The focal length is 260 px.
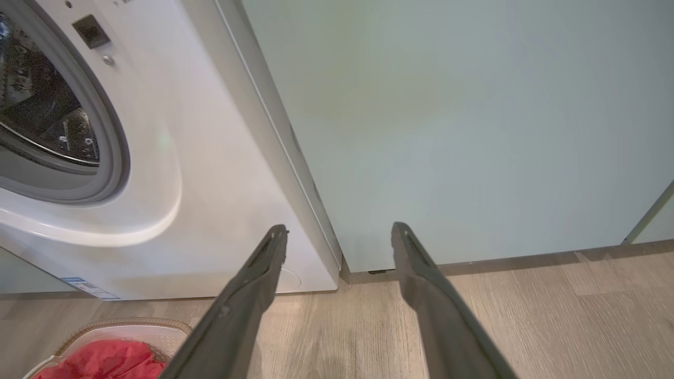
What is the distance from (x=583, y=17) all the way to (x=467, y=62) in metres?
0.081

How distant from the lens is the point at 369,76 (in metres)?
0.207

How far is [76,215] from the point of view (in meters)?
0.387

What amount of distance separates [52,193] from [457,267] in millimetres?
670

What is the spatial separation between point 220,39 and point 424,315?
227mm

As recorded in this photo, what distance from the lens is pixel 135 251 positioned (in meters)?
0.418

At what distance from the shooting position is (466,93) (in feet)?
0.703

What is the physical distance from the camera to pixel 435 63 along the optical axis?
199 millimetres

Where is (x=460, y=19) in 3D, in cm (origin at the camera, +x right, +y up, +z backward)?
(8.7, 11.9, -17.7)

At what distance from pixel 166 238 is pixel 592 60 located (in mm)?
521

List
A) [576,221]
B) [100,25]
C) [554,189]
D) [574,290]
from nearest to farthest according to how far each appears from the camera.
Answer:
[100,25]
[554,189]
[576,221]
[574,290]

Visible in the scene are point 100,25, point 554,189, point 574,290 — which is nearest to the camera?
point 100,25

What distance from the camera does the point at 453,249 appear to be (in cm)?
38.0

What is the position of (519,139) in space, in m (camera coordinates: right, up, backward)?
(0.175, 0.049, -0.244)

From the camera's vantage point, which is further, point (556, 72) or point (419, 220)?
point (419, 220)

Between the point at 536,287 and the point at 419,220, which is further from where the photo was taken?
the point at 536,287

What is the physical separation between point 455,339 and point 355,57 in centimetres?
19.3

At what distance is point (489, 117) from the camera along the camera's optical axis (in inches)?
9.00

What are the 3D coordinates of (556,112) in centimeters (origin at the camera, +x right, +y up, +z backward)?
(19.6, 6.9, -22.4)

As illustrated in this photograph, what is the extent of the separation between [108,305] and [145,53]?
730mm

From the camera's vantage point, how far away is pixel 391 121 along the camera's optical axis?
235 millimetres

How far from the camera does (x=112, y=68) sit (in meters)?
0.219

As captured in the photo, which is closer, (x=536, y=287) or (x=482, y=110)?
(x=482, y=110)
